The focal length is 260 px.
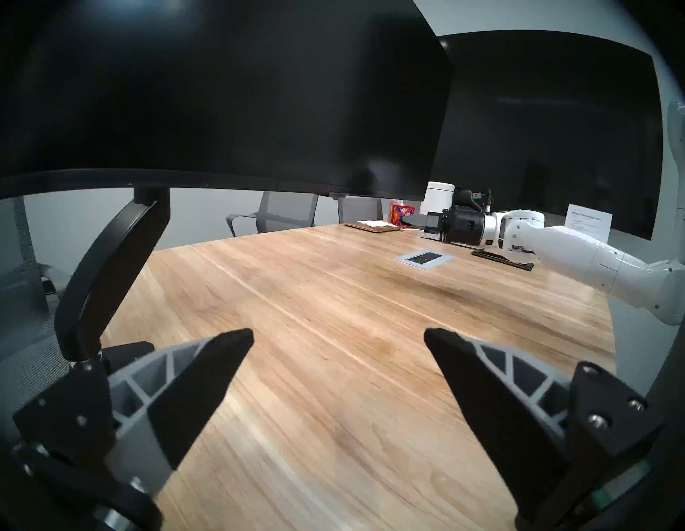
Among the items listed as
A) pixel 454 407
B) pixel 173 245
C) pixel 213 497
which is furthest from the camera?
pixel 173 245

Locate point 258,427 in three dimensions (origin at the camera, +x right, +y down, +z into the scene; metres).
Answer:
(-0.083, 0.163, 0.243)

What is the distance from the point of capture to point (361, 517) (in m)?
0.171

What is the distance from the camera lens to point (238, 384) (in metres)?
0.293

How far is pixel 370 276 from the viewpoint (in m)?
0.666

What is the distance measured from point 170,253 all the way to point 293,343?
531 mm

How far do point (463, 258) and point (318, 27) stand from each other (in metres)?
0.865

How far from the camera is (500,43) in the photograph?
44.38 inches

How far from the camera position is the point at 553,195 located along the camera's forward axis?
3.783 feet

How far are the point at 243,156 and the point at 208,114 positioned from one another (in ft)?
0.168

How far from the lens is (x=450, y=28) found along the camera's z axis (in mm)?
1373

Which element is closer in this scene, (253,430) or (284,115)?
(253,430)

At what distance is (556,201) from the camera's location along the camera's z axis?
114.7 cm

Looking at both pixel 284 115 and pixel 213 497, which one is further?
pixel 284 115

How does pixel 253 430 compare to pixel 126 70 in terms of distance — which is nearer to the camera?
pixel 126 70

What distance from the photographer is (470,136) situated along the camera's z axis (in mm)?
1367

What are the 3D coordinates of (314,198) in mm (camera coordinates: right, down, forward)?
(-175, -431, 1696)

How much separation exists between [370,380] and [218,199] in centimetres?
260.9

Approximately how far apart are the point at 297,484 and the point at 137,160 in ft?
0.963

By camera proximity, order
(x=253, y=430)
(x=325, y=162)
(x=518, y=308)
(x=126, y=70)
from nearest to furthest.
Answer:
(x=126, y=70)
(x=253, y=430)
(x=325, y=162)
(x=518, y=308)

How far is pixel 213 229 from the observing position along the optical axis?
251.8 cm

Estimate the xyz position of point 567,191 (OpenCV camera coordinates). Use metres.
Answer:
(1.105, -0.353, 1.103)

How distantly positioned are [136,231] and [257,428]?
0.827ft
